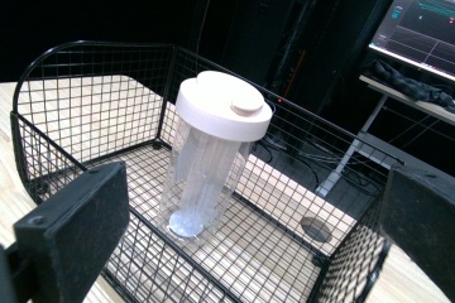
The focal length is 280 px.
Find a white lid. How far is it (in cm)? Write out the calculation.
Location: (220, 105)
Opposite edges: (180, 91), (268, 121)
Span in pixels = √((268 − 180)² + (121 − 91)²) = 93 px
Physical span ≈ 7.8 cm
Distance = focal length × physical span ÷ span in pixels = 280 × 7.8 ÷ 93 = 23.5 cm
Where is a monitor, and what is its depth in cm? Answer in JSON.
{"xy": [435, 34], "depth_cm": 150.2}
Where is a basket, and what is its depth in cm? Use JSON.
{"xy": [297, 248], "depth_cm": 36.1}
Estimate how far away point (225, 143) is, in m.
0.228
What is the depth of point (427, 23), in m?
1.503
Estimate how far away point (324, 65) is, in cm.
160.5
